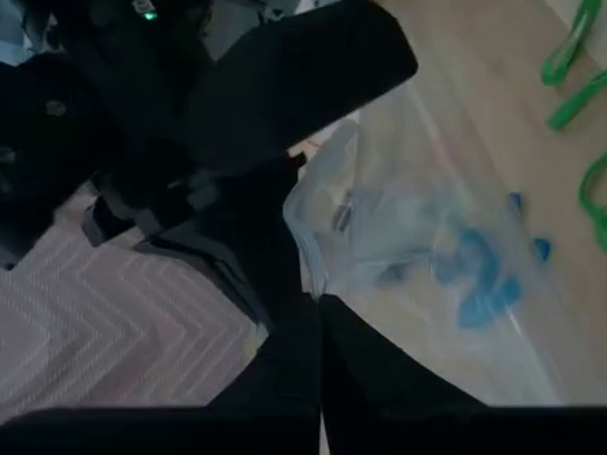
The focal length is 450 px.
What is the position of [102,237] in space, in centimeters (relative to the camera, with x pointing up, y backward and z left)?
(-0.5, -21.4, 9.9)

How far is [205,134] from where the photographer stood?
114 millimetres

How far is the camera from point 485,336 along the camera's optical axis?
31.4 cm

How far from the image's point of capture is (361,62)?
0.11 metres

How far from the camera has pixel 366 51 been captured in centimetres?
10.8

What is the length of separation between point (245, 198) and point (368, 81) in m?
0.07

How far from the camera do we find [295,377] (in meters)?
0.07

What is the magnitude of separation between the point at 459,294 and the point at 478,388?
68 millimetres

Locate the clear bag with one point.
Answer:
[313, 265]

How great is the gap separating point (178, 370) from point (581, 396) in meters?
1.06

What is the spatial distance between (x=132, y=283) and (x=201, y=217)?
1.18 m

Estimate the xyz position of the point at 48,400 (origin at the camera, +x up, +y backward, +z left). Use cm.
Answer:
(-39.9, -98.3, 58.6)

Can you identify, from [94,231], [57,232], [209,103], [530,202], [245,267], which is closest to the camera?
[209,103]

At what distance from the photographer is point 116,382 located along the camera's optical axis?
106.7 centimetres

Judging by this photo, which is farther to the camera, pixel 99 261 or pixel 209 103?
pixel 99 261

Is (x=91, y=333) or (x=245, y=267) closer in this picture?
(x=245, y=267)

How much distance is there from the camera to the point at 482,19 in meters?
0.36

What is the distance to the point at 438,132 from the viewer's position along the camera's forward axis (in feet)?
1.27
